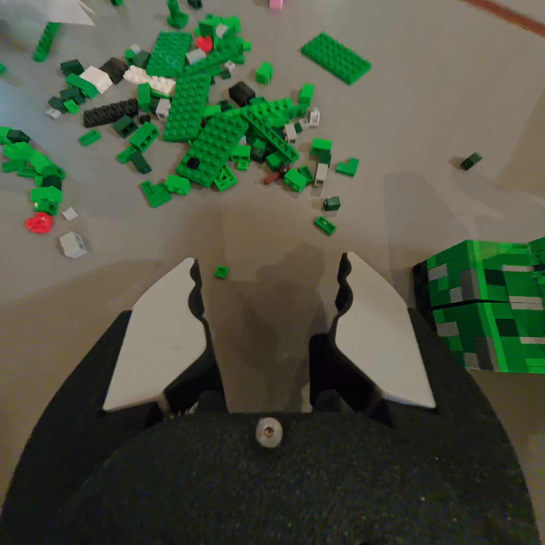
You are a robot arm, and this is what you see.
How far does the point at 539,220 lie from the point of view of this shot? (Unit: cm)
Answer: 18.2 cm
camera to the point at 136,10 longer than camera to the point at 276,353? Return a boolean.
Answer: true
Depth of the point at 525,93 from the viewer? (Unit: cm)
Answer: 21.9 cm
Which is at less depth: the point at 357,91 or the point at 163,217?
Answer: the point at 163,217
